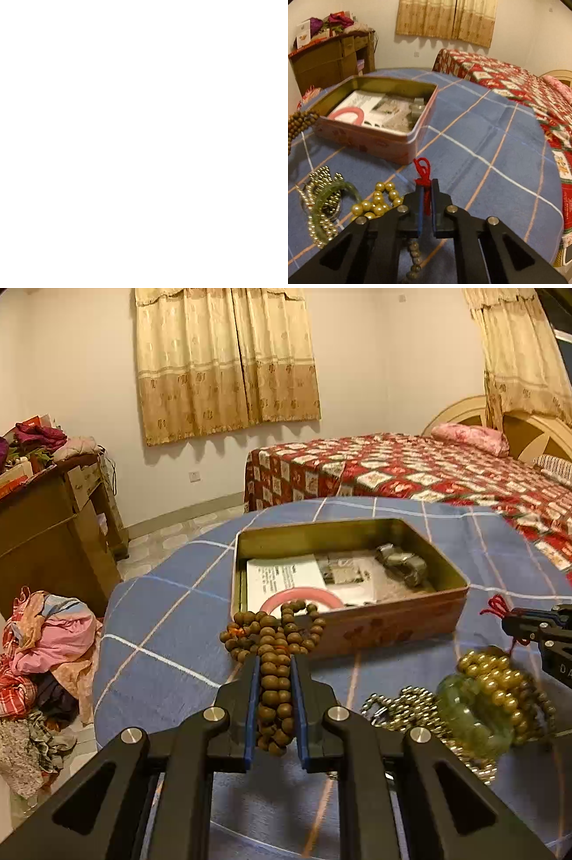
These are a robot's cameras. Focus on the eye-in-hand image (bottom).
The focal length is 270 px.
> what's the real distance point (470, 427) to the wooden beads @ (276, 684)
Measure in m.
Straight line: 2.36m.
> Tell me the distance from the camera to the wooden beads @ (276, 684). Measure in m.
About 0.10m.
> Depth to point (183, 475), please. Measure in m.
Looks like 2.01m.
